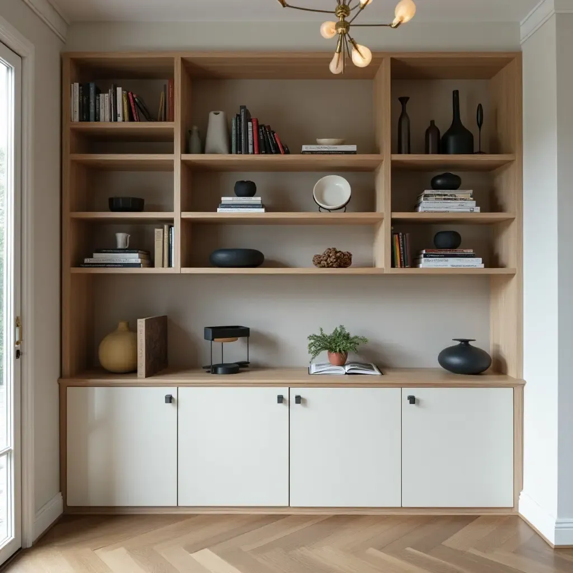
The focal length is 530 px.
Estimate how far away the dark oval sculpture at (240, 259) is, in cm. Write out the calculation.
Edges: (209, 258), (264, 258)
Physical size: about 30.7 cm
Size in pixels = 264 - 209 = 55 px
Depth = focal length * physical size / size in pixels = 530 * 30.7 / 55 = 295.8 cm
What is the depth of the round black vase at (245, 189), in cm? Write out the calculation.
Edges: (233, 189), (256, 189)
Physical size: about 12.9 cm
Size in pixels = 256 - 233 = 23 px
Depth = focal length * physical size / size in pixels = 530 * 12.9 / 23 = 297.3 cm
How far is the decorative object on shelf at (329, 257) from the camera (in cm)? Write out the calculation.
Edges: (312, 258), (352, 258)
Physical size: about 22.0 cm
Size in pixels = 352 - 312 = 40 px
Depth = focal length * physical size / size in pixels = 530 * 22.0 / 40 = 291.5 cm
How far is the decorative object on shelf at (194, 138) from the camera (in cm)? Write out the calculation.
Edges: (194, 126), (194, 154)
Physical size: about 16.1 cm
Size in pixels = 154 - 126 = 28 px
Depth = focal length * physical size / size in pixels = 530 * 16.1 / 28 = 304.8 cm
